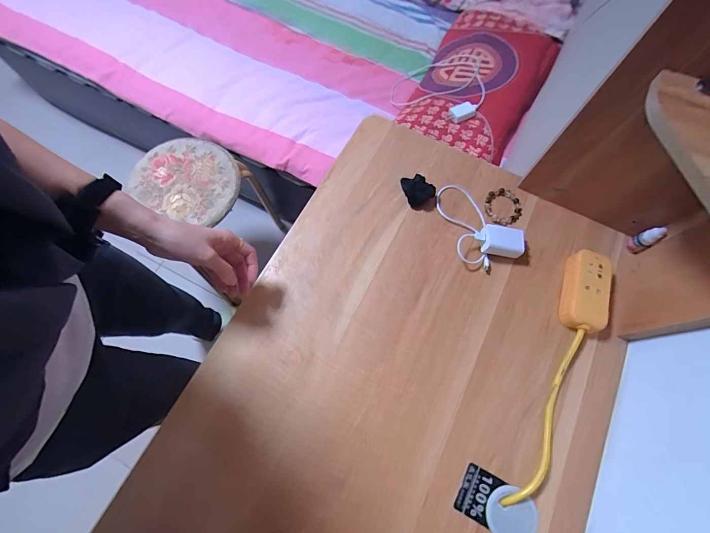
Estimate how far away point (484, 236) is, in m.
0.54
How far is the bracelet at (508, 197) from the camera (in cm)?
58.4
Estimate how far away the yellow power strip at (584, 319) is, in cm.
48.1
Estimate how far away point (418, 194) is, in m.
0.58
